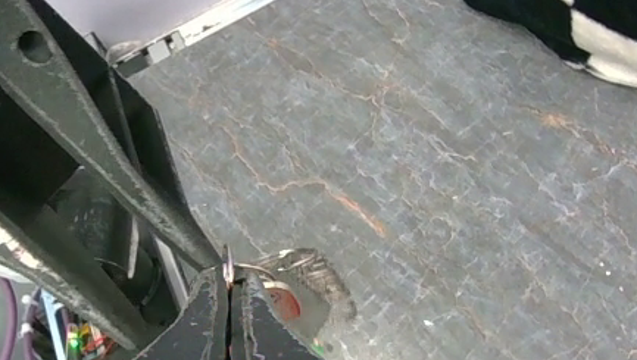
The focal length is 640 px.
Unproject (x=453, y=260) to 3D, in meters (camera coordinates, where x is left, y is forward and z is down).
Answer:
(-0.102, 0.504, 0.063)

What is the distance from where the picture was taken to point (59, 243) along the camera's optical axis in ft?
0.575

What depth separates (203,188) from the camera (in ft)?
1.886

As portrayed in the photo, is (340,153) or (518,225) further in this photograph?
(340,153)

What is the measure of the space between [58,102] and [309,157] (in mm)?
416

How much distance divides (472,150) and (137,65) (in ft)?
1.199

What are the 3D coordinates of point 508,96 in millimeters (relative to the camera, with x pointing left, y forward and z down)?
(-158, 564, -70)

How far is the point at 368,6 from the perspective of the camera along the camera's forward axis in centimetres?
64.0

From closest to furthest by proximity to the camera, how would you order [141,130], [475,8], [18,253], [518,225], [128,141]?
[18,253] < [128,141] < [141,130] < [518,225] < [475,8]

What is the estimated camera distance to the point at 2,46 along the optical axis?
5.99 inches

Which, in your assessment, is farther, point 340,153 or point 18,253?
point 340,153

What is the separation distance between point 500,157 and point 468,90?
0.236ft

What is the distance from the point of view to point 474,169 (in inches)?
21.15

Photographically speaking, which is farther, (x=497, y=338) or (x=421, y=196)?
(x=421, y=196)

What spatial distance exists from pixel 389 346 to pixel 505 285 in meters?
0.097

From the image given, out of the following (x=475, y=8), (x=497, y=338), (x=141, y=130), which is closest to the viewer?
(x=141, y=130)

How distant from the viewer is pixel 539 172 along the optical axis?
52.7cm

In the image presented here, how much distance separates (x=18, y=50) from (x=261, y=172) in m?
0.418

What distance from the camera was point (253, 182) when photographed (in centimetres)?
56.9

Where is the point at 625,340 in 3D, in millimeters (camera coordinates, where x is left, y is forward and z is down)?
(-208, 457, 110)

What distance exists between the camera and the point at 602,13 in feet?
1.562

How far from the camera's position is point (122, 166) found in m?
0.165

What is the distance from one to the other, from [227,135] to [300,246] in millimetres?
138
